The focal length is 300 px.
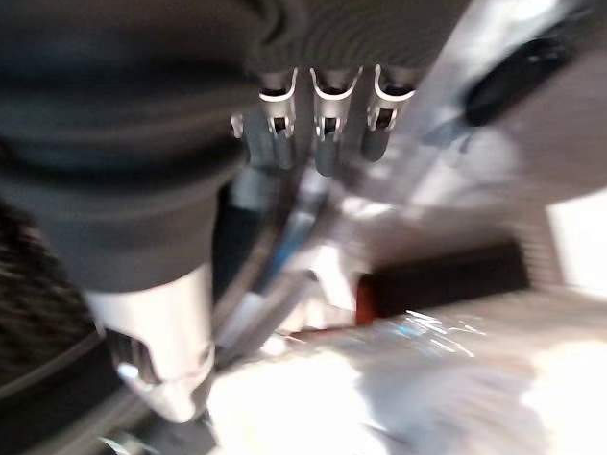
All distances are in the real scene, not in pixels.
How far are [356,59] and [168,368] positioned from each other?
0.094 metres

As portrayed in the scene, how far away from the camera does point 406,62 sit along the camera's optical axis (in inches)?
3.23

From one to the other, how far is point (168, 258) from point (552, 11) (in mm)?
536

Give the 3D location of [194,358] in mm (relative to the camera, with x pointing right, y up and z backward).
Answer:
(-32, -38, -85)

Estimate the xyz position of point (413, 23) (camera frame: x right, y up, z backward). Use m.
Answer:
(0.024, 0.044, -0.069)

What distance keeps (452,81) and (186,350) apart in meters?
0.528

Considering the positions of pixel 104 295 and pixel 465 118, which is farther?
pixel 465 118

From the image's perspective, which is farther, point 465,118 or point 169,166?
point 465,118

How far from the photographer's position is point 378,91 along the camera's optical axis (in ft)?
0.417

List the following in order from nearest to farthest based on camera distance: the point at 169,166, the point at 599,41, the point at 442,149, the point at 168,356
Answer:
the point at 169,166 → the point at 168,356 → the point at 599,41 → the point at 442,149

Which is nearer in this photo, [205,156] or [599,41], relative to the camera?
[205,156]

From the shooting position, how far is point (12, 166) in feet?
0.155

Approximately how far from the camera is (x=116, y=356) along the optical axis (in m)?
0.077

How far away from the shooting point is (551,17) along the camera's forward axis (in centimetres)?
39.1

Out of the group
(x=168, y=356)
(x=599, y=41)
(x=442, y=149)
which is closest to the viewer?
(x=168, y=356)

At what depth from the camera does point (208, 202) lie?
6.6cm

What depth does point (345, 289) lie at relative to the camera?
0.717 meters

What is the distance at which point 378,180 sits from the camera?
1.870 ft

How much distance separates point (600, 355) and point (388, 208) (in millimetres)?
474

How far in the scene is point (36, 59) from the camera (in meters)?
0.039

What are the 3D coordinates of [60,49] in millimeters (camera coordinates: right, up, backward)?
(-32, 23, -39)

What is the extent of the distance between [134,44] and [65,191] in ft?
0.088
